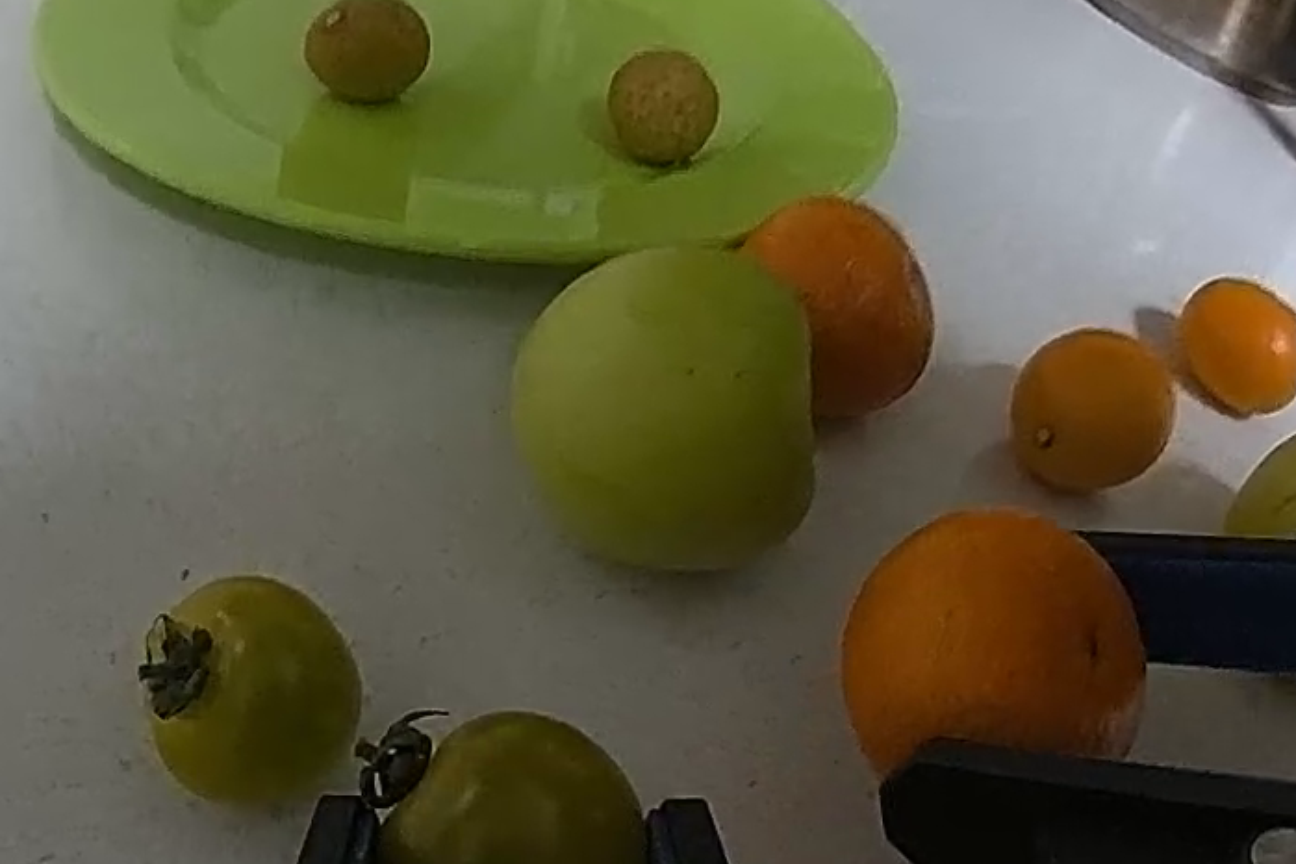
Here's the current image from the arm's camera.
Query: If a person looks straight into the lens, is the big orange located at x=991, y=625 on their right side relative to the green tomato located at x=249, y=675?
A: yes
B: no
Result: B
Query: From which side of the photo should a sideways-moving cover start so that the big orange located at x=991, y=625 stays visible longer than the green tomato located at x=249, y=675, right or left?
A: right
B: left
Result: B
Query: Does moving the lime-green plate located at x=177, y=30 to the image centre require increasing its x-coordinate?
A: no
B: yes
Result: B
